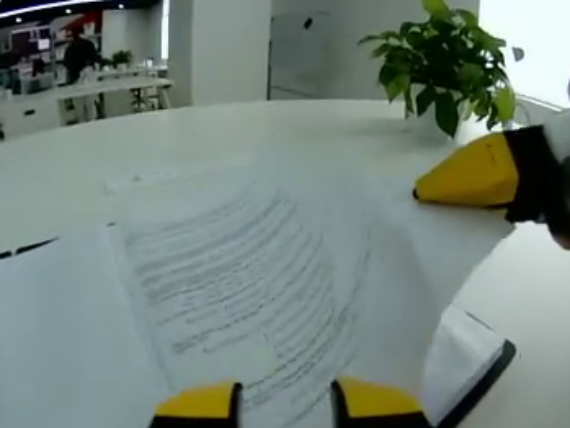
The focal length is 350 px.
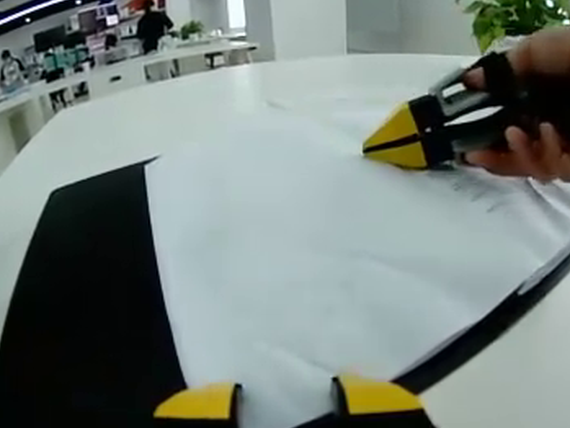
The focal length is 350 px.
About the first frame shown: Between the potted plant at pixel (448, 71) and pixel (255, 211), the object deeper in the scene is the potted plant at pixel (448, 71).
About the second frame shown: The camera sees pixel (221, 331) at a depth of six inches.
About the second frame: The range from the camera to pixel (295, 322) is six inches.
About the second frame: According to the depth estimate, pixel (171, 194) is ten inches from the camera.
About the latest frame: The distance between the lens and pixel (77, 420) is four inches.
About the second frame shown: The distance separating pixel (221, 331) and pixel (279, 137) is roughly nine inches.
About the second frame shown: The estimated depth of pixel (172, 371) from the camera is five inches.
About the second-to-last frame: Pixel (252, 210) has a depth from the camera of thirteen inches.
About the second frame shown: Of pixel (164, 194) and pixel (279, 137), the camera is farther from pixel (279, 137).
